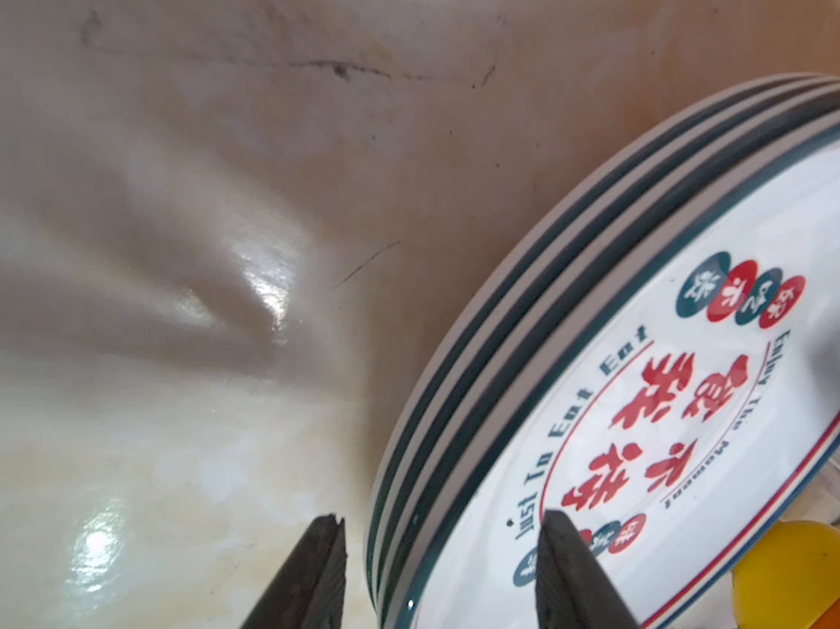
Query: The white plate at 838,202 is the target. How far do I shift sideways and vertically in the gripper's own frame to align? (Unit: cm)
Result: Go 10.1 centimetres right and 4.5 centimetres up.
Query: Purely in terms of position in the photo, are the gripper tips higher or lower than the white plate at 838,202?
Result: The gripper tips are lower in the photo.
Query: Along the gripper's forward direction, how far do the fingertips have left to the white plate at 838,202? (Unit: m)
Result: 0.053 metres more.
